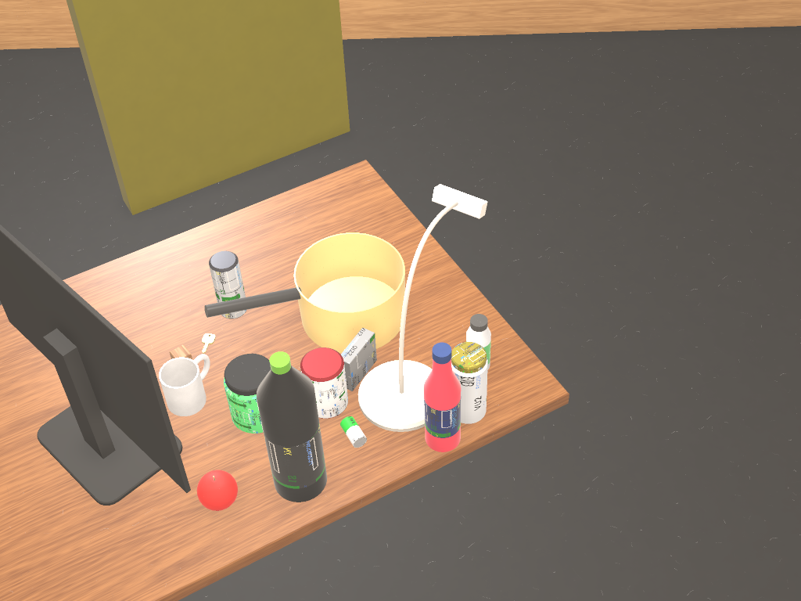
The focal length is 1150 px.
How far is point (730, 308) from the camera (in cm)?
337.7
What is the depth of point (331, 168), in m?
3.862
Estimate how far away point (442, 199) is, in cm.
190.2
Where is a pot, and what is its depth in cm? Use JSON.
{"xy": [340, 286], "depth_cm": 218.5}
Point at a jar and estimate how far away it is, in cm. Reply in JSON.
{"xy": [471, 379], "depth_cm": 186.7}
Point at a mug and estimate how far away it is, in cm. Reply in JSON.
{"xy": [184, 384], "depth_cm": 203.2}
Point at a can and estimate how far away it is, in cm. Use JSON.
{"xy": [227, 279], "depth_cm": 206.2}
